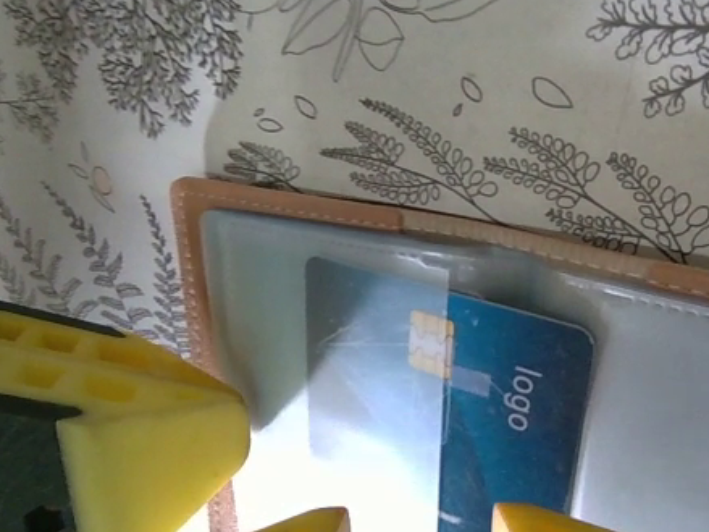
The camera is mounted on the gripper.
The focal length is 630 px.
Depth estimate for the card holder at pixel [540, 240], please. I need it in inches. 3.9 in.
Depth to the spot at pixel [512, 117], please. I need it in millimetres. 97 mm.
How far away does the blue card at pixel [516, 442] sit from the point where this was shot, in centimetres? 10.4 cm.
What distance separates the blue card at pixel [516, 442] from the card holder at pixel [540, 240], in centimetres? 3.5 cm.
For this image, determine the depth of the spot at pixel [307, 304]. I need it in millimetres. 132 mm.
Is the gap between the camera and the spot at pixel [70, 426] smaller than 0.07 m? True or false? False.
